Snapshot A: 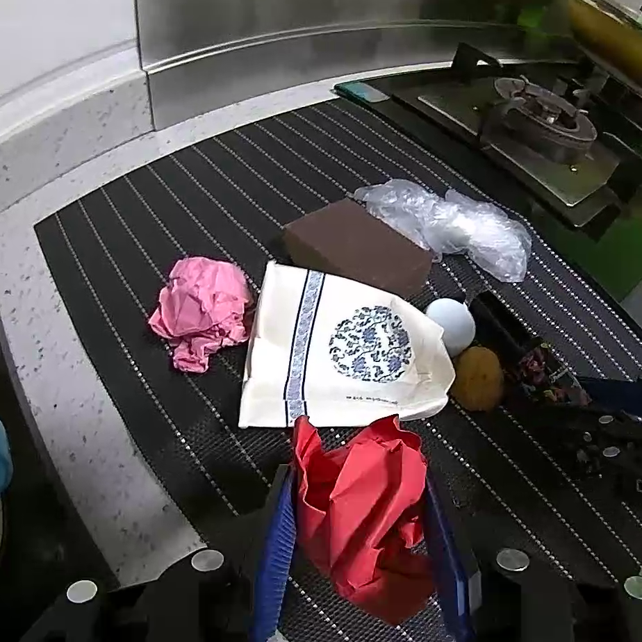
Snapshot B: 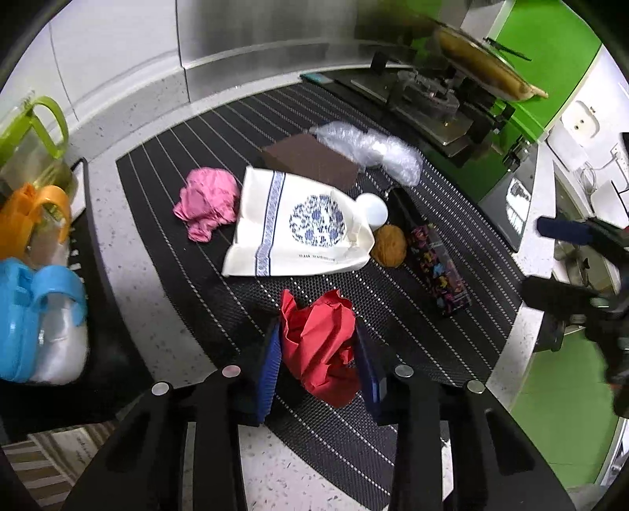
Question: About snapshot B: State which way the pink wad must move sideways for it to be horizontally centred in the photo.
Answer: right

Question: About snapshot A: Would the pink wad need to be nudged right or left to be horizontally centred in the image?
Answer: right

